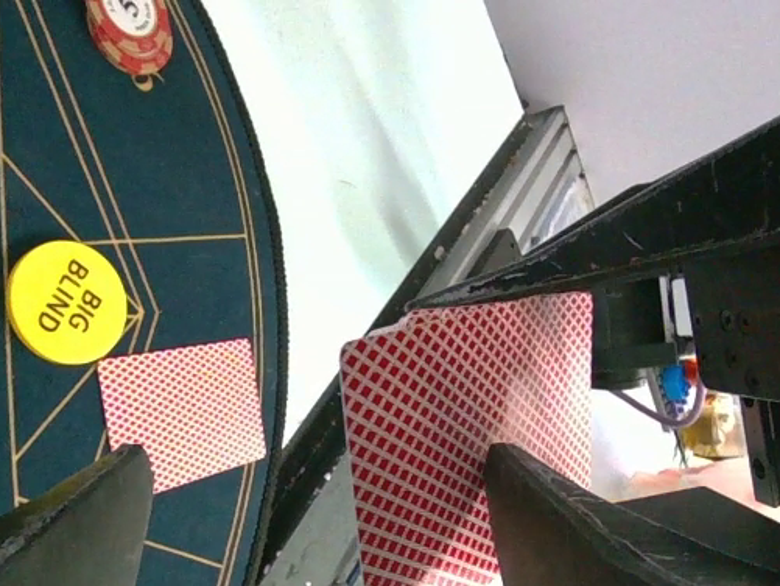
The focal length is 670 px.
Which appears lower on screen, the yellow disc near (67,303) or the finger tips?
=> The finger tips.
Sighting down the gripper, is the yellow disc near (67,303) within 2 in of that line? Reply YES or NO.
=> NO.
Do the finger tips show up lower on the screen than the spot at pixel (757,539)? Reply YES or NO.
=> NO.
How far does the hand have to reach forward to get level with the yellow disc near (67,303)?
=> Around 11.3 cm.
